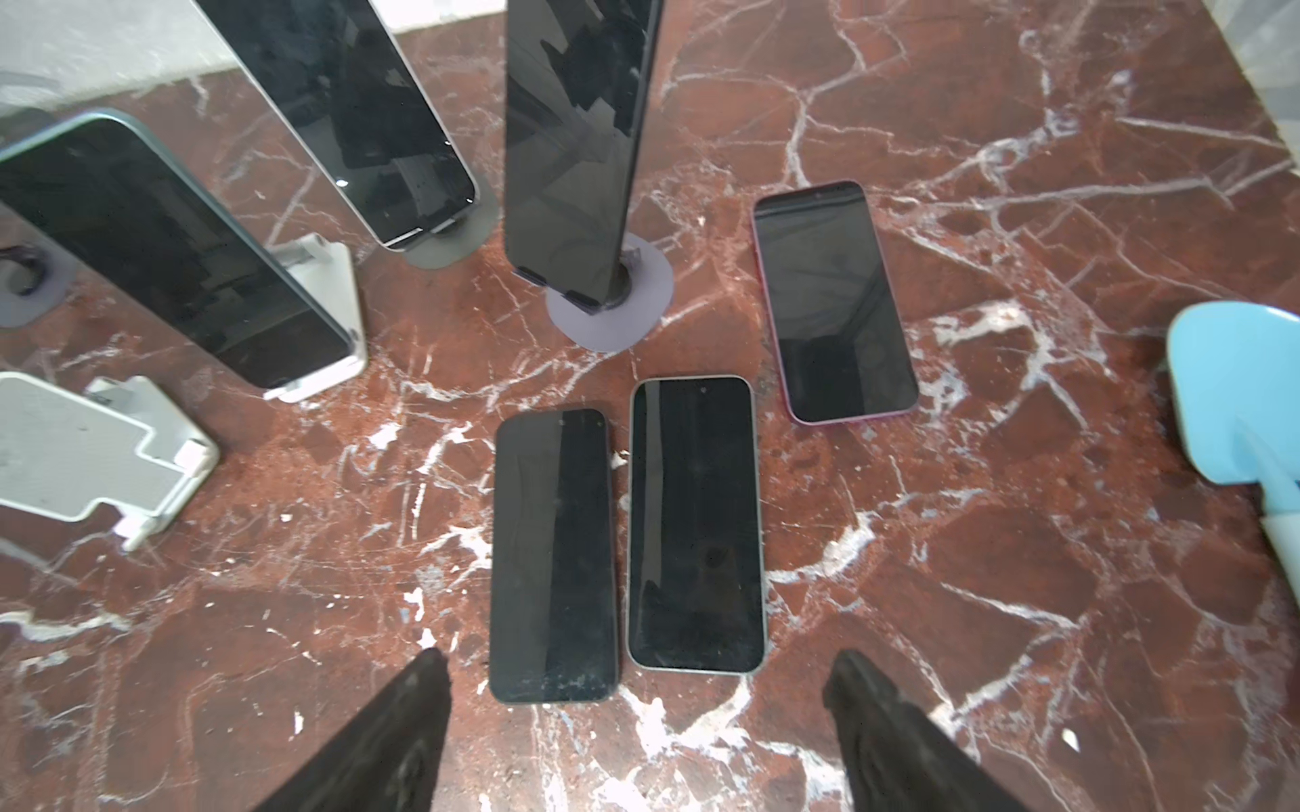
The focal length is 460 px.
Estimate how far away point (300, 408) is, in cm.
31.9
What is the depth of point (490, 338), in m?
0.313
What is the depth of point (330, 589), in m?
0.278
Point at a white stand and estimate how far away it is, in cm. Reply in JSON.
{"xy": [318, 263], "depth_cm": 34.3}
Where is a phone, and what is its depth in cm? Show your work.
Location: (837, 328)
Opposite edges: (811, 188), (857, 419)
Apparent size = √((857 - 811)² + (419 - 188)²) = 236 px
Physical size ≈ 14.5 cm
Distance from the camera = focal length × physical size / apparent size = 460 × 14.5 / 236 = 28.3 cm
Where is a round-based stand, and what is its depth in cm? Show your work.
Location: (462, 238)
Opposite edges: (422, 268), (493, 194)
Apparent size = √((493 - 422)² + (268 - 194)²) = 103 px
Physical size ≈ 7.5 cm
Distance from the camera = focal length × physical size / apparent size = 460 × 7.5 / 103 = 33.5 cm
